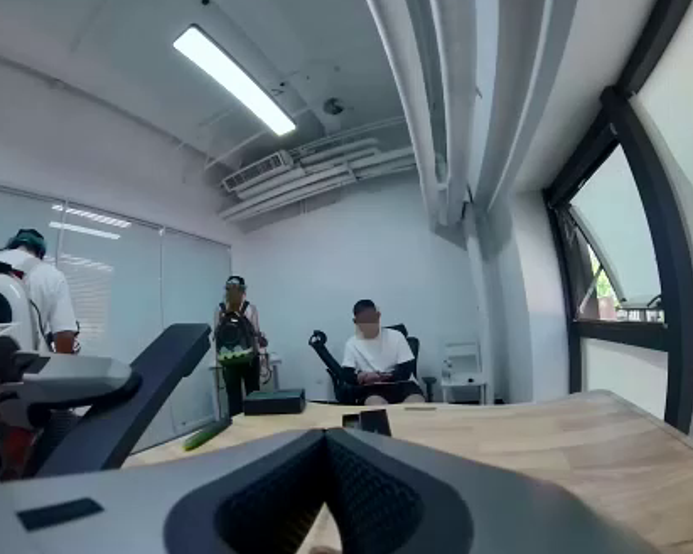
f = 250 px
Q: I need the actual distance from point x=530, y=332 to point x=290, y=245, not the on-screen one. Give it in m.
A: They're about 2.84 m apart.
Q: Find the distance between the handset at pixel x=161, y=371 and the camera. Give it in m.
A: It's roughly 0.14 m from the lens.
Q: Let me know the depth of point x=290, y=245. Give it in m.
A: Depth: 3.37 m.
